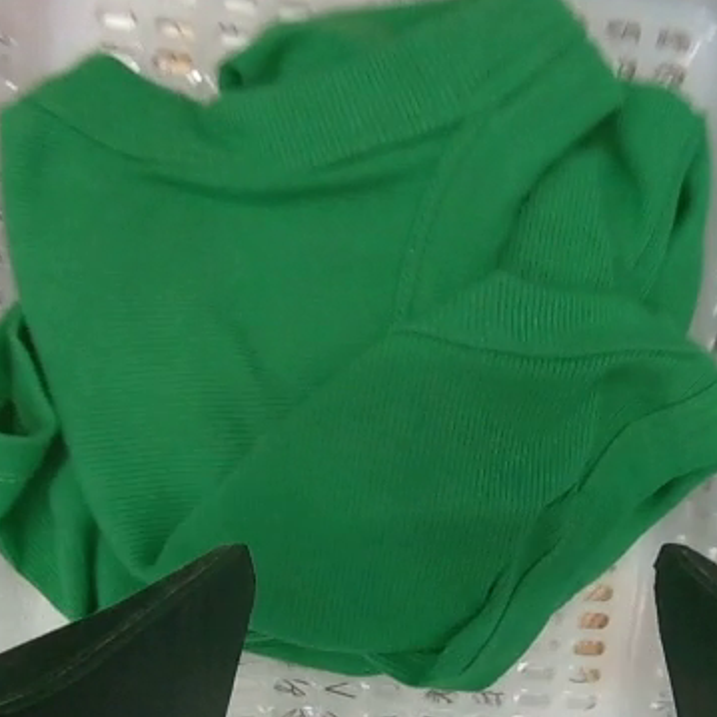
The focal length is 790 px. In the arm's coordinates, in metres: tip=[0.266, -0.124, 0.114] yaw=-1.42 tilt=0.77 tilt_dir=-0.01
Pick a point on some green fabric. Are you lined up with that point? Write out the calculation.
Green fabric: at (348, 322)
Where the gripper would land if it went straight down: (424, 519)
Gap right in the image ~ -0.018 m
Gap up in the image ~ 0.047 m
Image right, in the arm's axes = (cos(yaw), sin(yaw)) = (cos(-1.42), sin(-1.42)) = (0.150, -0.989)
Image up, in the arm's axes = (-sin(yaw), cos(yaw)) = (0.989, 0.150)
Move = gap right * image right + gap up * image up = -0.018 * (0.150, -0.989) + 0.047 * (0.989, 0.150) = (0.044, 0.025) m
Goal = tip + move = (0.266, -0.124) + (0.044, 0.025) = (0.310, -0.099) m
Length of the move = sqrt(0.044**2 + 0.025**2) = 0.051 m
Lined up (within 0.02 m)? 0.051 >= 0.02, so no
